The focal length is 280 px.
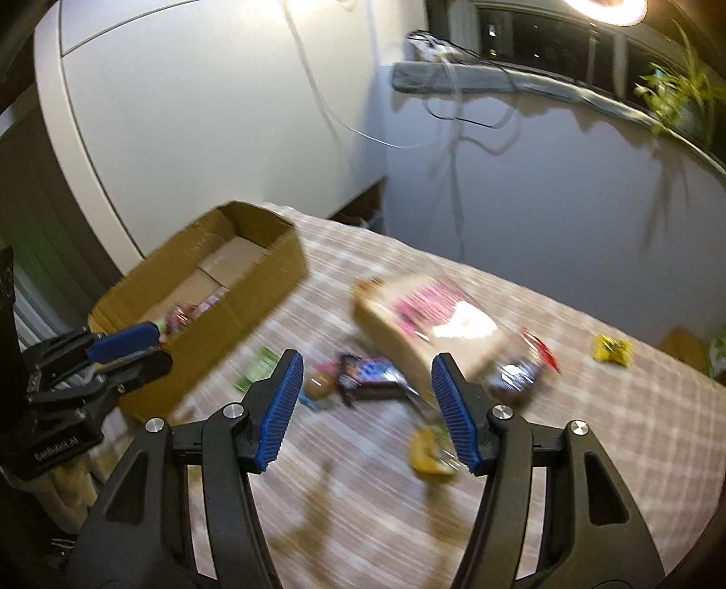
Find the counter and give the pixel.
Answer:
(643,438)

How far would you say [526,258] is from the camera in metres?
0.623

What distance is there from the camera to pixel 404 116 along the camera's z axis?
23.08 inches

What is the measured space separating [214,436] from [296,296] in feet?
0.757

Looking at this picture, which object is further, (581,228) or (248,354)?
(581,228)

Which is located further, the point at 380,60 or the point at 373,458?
the point at 380,60

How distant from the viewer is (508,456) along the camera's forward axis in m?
0.055

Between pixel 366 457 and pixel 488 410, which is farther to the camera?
pixel 366 457

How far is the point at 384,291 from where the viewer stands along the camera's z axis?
0.674ft

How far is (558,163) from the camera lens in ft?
1.421

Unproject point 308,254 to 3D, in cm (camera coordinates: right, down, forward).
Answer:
(-6.8, -3.9, 33.3)

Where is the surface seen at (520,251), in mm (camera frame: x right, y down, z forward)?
(391, -88, 623)

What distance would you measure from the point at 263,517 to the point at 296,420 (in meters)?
0.085

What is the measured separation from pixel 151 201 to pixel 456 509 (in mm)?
470

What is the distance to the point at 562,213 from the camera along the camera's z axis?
1.610 ft

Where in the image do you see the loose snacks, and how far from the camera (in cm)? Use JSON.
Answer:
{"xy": [367, 373], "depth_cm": 20.0}

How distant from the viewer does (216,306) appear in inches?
8.34

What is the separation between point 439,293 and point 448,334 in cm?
3.5

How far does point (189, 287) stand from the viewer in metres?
0.314
